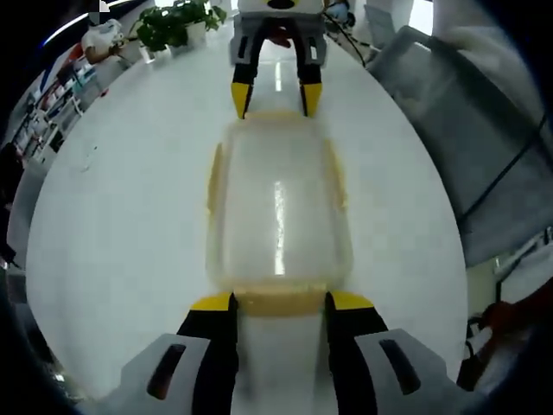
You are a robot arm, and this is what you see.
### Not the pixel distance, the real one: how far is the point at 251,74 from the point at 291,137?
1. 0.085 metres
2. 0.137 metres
1.

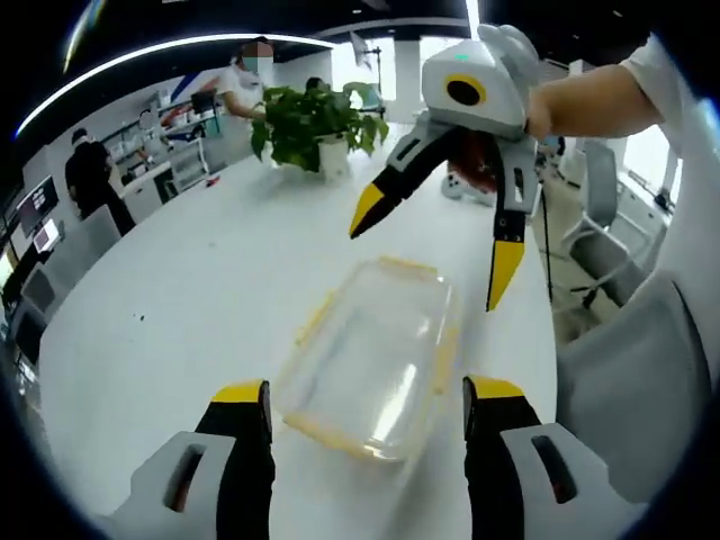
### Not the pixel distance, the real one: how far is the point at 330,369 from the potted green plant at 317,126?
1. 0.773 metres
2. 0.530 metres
2.

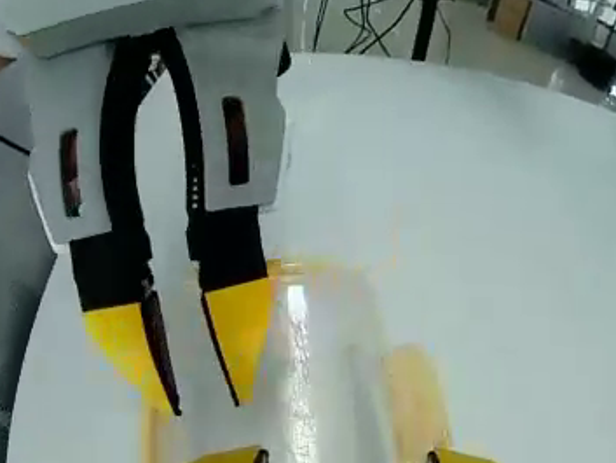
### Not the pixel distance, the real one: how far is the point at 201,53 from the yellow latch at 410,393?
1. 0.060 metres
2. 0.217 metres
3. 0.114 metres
2.

